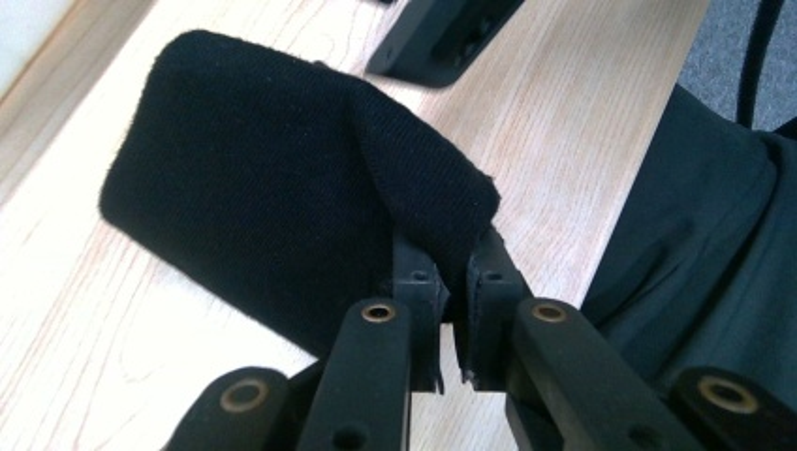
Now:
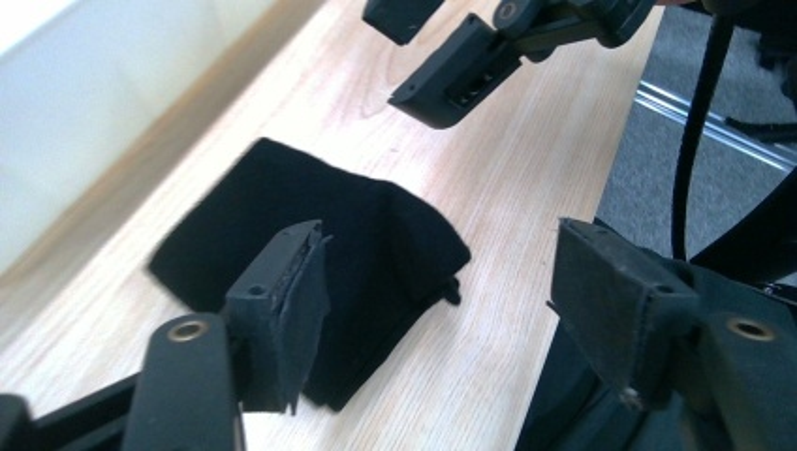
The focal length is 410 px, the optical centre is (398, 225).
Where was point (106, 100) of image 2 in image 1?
out of view
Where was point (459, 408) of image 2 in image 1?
hidden
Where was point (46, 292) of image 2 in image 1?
[21, 163]
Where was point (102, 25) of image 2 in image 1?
out of view
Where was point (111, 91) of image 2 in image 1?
out of view
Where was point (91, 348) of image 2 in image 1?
[83, 225]
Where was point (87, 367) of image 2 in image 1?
[82, 246]
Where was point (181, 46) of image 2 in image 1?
out of view
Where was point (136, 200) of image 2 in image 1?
[108, 51]
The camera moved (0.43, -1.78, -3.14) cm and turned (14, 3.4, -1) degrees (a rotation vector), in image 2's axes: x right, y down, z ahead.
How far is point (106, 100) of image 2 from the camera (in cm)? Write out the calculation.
Match in image 1: out of view, so can't triangulate
Depth by eye ≈ 16.7 cm
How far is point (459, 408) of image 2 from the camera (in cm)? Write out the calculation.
Match in image 1: hidden, so can't triangulate
Depth by eye ≈ 17.0 cm
